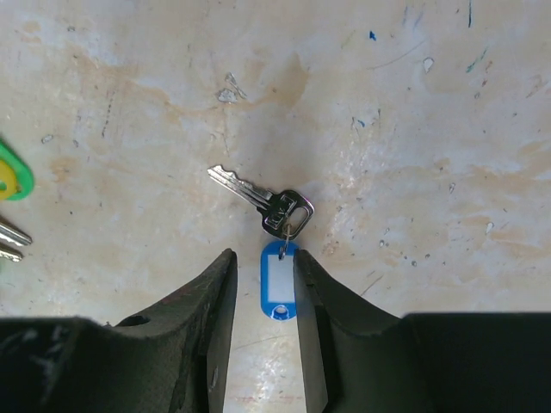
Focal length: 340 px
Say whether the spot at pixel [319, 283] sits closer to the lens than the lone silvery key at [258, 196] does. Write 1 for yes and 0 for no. 1
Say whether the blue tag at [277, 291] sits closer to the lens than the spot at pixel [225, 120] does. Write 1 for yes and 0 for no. 0
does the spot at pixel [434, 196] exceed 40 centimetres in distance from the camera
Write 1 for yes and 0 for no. 0
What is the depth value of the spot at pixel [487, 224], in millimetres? Approximately 163 millimetres.
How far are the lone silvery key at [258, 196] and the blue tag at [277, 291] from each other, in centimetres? Somewhere around 5.2 centimetres.
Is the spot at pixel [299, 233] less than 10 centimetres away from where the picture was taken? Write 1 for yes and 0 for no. 0
